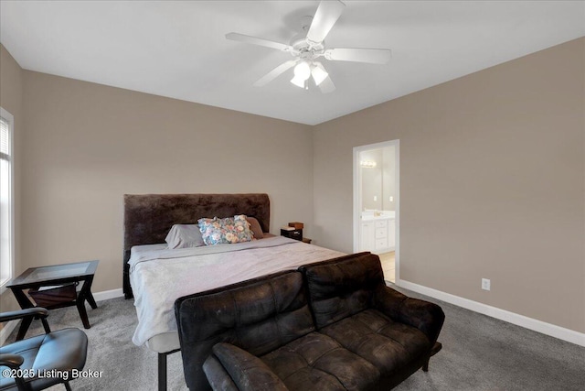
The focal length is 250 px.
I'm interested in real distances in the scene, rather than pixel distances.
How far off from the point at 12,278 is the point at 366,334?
11.1 feet

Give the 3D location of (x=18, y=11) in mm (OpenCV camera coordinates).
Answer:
(-2068, -1388, 1901)

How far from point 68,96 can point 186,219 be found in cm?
199

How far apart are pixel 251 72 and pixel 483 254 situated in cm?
334

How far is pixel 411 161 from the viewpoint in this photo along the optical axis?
3514 mm

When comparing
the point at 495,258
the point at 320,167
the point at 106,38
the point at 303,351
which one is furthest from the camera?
the point at 320,167

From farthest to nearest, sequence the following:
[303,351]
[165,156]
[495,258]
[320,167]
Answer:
[320,167]
[165,156]
[495,258]
[303,351]

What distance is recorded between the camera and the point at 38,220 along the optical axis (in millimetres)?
2852

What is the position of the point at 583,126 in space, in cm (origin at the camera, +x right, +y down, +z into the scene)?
(259, -61, 224)

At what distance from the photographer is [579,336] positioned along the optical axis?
2.26 m

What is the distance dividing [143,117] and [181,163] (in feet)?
2.50

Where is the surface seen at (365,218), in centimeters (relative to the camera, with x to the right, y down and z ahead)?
(148, 46, 512)

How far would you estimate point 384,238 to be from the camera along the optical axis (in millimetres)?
5383

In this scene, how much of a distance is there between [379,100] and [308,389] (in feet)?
12.0

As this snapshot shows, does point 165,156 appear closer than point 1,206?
No

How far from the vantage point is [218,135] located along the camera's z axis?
4043 millimetres

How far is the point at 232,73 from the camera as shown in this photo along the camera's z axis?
2885 mm

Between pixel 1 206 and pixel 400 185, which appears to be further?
pixel 400 185

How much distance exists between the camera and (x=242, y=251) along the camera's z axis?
290cm

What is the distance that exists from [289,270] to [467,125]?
2.71m

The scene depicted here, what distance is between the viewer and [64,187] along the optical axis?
2984 mm

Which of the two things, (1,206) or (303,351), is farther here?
(1,206)

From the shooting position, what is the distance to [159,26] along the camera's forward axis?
206 centimetres
